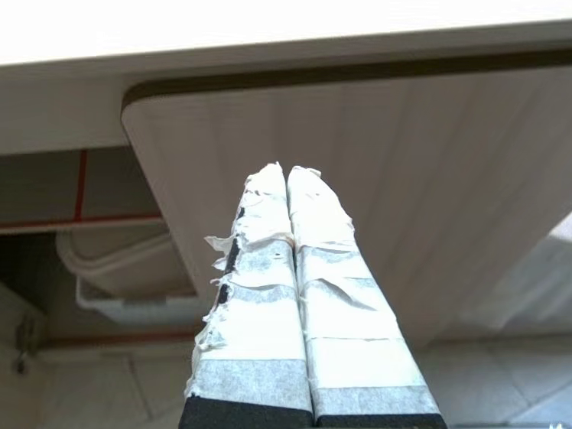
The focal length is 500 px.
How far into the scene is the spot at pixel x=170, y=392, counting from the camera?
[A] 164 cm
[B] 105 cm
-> [B] 105 cm
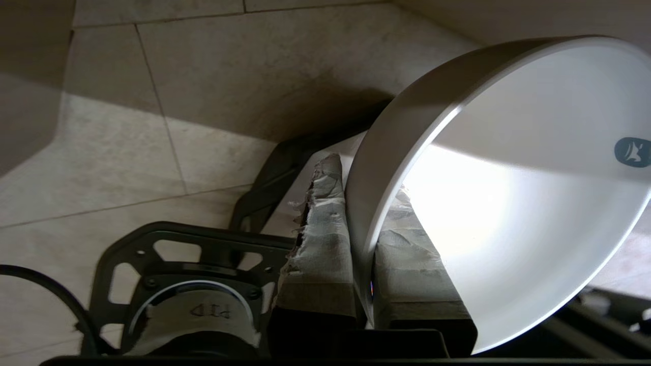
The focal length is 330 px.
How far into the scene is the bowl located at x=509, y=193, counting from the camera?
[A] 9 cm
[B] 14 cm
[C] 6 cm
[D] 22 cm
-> [D] 22 cm
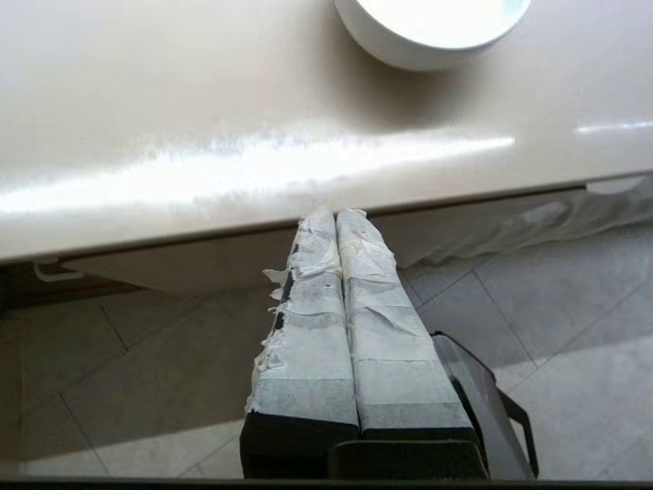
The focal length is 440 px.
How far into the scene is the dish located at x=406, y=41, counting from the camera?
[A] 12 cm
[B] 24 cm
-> [B] 24 cm
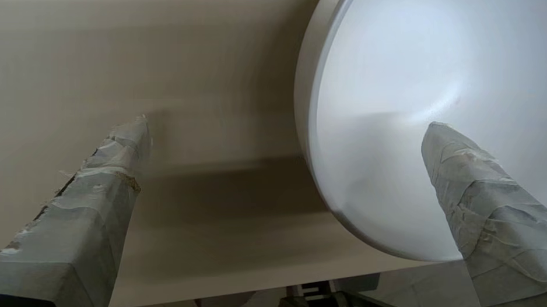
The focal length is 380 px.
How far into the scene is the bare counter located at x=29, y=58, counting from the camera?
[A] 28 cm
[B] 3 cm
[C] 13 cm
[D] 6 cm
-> [C] 13 cm
